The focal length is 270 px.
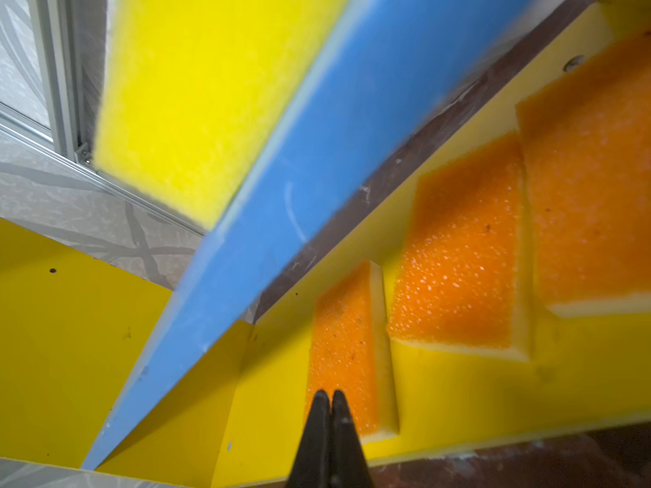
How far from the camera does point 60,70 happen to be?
1.141ft

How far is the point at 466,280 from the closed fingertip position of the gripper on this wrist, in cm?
9.3

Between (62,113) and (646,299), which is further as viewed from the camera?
(62,113)

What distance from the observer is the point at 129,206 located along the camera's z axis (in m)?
0.529

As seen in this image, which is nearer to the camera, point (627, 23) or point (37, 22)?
point (627, 23)

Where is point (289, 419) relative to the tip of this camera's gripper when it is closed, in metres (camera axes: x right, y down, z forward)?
(-0.032, 0.097, 0.153)

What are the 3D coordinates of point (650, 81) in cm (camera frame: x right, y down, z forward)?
(13.0, -6.1, 11.1)

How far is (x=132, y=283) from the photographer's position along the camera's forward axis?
0.381 metres

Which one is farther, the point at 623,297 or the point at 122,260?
the point at 122,260

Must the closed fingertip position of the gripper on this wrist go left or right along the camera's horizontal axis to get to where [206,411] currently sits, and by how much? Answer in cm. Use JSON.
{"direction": "left", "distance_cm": 15.3}

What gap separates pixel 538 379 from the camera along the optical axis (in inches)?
4.48

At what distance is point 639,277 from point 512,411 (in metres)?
0.066

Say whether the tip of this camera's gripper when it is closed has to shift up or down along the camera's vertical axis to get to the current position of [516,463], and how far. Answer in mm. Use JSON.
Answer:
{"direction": "down", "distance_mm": 36}

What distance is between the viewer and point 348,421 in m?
0.076

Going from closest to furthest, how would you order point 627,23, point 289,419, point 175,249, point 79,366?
1. point 627,23
2. point 289,419
3. point 79,366
4. point 175,249

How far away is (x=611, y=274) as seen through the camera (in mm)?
95

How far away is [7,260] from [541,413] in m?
0.492

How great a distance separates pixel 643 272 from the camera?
0.089m

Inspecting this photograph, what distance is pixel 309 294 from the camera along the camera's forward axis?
13.01 inches

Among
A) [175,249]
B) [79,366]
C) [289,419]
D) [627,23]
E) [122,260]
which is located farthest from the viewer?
[175,249]

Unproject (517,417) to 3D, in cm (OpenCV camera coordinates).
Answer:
(7.9, 6.7, 11.3)

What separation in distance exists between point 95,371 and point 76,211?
1.002 ft

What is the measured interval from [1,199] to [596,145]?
69.1 cm

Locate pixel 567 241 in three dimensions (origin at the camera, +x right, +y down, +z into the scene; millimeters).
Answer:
(97, -1, 111)

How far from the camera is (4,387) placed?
0.862 feet

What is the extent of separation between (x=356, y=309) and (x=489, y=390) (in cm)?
9.6

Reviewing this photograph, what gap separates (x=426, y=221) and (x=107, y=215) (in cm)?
56.5
